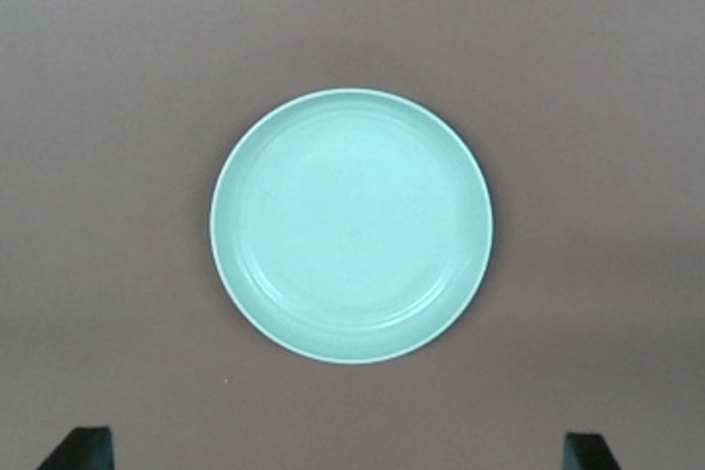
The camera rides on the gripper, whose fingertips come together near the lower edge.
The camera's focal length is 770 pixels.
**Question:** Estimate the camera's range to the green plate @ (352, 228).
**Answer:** The depth of the green plate is 22.0 inches.

